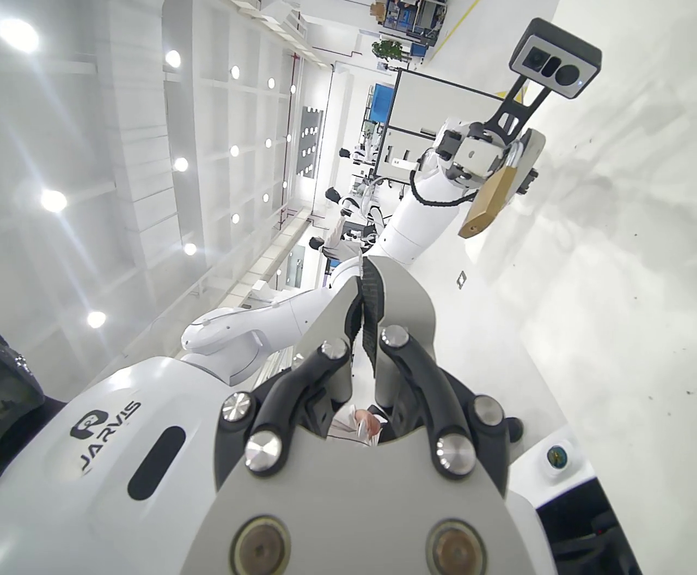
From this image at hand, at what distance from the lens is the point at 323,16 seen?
171.02 inches

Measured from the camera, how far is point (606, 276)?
24.5 centimetres

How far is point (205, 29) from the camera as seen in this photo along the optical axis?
3127mm

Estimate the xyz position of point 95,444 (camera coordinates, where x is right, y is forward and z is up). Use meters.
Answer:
(-0.239, 0.214, -0.158)

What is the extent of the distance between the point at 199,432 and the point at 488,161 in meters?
0.382

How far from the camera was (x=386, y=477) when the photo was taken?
54 mm

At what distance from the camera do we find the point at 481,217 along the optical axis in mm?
165

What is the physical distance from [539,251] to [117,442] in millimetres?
530

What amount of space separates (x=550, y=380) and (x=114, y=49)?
3938 mm

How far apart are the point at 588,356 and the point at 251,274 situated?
5718 mm

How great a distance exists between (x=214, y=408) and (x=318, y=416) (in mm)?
303

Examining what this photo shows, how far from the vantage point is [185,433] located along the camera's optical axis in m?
0.267

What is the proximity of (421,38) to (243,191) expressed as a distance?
13.903ft

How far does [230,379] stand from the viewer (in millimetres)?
450

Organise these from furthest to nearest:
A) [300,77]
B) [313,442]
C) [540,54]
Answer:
[300,77]
[540,54]
[313,442]

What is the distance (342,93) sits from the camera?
558.3 cm

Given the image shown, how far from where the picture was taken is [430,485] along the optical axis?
53mm

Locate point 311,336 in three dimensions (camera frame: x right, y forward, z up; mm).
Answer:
(-15, 96, -23)

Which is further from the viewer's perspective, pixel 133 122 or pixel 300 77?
pixel 300 77

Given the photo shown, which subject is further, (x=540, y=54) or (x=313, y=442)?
(x=540, y=54)

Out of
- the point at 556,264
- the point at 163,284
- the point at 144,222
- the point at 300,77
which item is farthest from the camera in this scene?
the point at 300,77

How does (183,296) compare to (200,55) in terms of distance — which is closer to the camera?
(200,55)

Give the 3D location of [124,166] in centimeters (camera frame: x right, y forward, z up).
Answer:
(-250.4, 268.0, 117.6)
